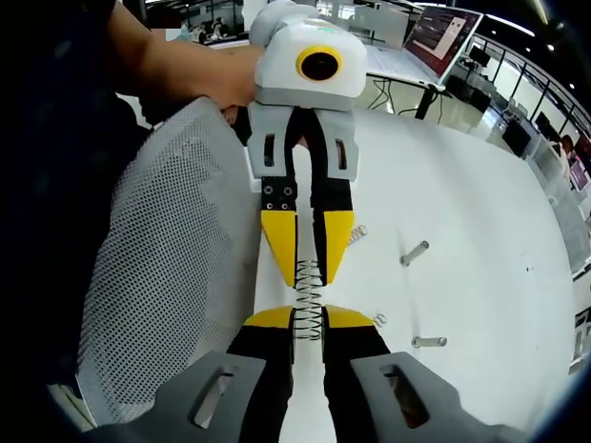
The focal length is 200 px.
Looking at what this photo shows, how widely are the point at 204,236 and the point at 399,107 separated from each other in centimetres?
270.8

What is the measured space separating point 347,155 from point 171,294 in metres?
0.208

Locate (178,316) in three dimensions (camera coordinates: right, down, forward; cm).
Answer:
(-12.3, 9.9, 16.9)

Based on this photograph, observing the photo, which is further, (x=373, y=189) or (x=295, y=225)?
(x=373, y=189)

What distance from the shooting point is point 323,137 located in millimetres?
134

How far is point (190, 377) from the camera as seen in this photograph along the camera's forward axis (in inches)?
1.78

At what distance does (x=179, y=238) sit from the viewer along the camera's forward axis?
191 millimetres

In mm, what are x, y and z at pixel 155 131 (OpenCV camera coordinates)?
(-141, -89, 153)

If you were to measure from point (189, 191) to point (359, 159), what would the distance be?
0.980ft

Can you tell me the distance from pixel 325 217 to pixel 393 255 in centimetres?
18.5

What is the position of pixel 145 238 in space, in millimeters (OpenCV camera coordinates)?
(-142, 16, 152)

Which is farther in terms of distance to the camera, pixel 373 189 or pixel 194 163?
pixel 373 189

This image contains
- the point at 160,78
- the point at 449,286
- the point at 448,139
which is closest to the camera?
the point at 160,78

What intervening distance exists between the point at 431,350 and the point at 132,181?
0.388 meters

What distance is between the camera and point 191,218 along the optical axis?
0.207 m

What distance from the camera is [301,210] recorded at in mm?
299

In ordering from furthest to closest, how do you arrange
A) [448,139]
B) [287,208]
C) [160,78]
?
[448,139] > [160,78] > [287,208]

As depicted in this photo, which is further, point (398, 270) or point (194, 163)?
point (398, 270)

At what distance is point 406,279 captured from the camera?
0.238m

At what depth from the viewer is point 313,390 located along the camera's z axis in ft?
0.558

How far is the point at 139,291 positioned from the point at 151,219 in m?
0.070

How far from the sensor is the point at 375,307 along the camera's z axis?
0.727 feet

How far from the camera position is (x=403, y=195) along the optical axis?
31.4 cm
